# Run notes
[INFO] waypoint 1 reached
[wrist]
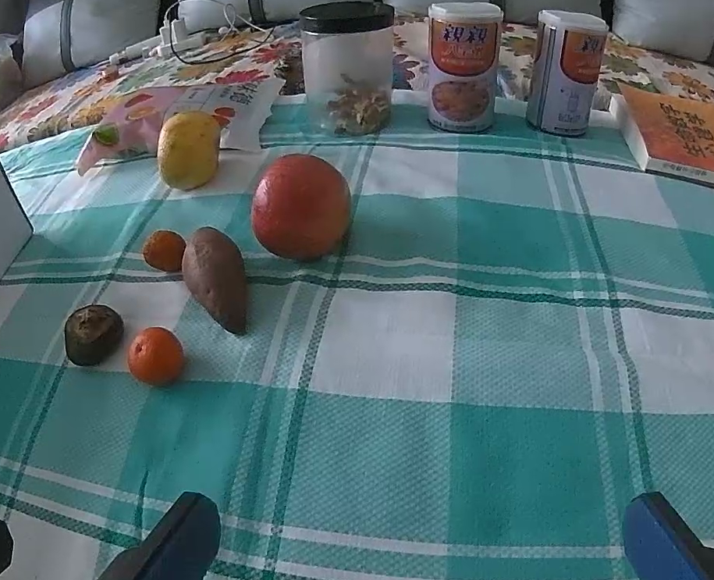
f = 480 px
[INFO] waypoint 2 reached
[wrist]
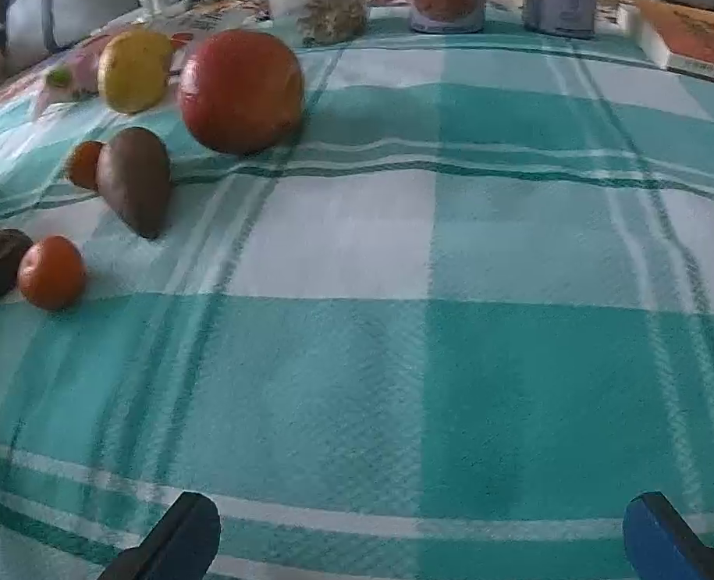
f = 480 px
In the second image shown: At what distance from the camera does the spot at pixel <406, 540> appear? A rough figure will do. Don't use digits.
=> Eleven centimetres
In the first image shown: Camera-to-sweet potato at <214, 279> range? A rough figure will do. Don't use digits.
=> Twenty-seven centimetres
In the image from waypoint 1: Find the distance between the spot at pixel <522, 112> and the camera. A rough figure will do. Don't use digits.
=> Forty-six centimetres
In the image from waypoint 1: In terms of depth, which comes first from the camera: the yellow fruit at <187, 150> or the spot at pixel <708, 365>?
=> The spot at pixel <708, 365>
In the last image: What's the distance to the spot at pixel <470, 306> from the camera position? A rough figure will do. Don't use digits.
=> Fifteen centimetres
